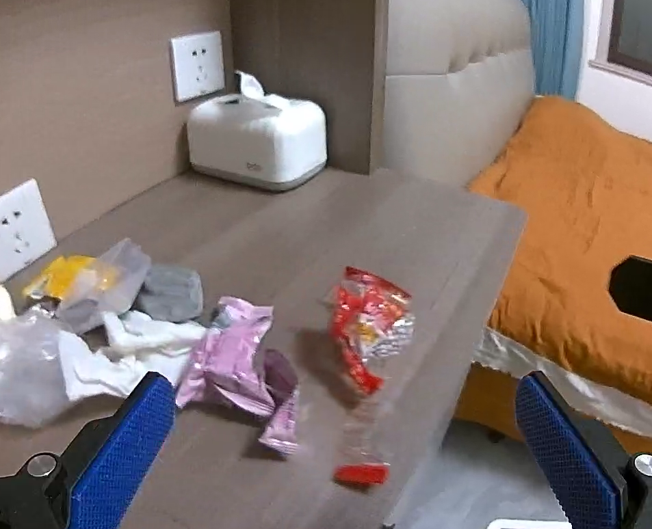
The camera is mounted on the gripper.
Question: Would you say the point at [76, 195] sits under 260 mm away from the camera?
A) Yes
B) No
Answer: B

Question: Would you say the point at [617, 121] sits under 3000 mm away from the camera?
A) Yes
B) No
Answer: A

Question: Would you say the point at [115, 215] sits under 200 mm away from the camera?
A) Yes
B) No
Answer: B

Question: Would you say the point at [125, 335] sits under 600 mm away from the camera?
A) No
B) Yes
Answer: B

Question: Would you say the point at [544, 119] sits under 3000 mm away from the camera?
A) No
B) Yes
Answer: B

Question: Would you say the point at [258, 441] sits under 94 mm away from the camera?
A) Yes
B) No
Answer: B

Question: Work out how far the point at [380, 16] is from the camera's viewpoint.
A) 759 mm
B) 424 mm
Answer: B

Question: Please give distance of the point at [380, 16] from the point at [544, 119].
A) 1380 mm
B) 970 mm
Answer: A

